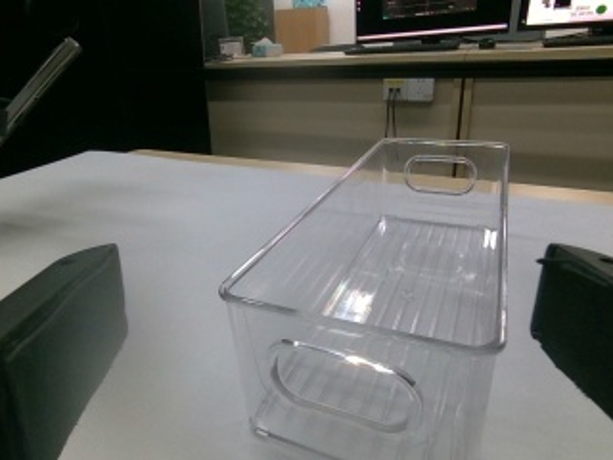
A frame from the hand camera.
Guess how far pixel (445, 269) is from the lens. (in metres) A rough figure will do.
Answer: roughly 0.30 metres
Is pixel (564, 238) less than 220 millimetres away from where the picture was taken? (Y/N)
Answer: N
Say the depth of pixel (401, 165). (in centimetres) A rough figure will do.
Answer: roughly 36 centimetres
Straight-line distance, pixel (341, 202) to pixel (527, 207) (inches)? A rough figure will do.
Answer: roughly 8 inches
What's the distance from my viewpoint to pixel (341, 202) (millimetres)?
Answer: roughly 276 millimetres
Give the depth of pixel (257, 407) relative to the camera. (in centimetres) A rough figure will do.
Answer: roughly 18 centimetres
